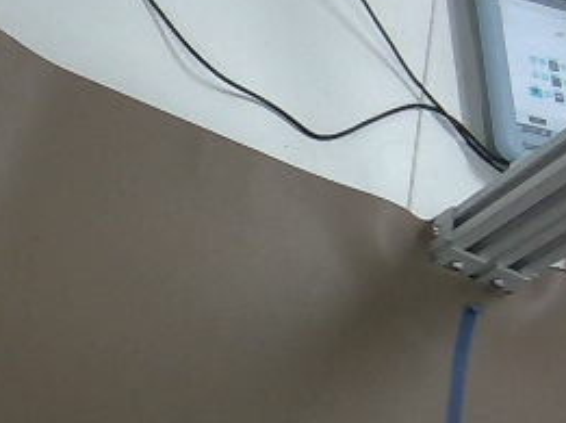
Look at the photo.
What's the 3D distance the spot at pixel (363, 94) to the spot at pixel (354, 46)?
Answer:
Roughly 47 millimeters.
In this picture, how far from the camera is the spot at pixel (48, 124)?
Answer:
Roughly 589 millimeters.
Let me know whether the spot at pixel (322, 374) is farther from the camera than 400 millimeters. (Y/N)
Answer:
Y.
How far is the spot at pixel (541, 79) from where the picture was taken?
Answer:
Roughly 925 millimeters.
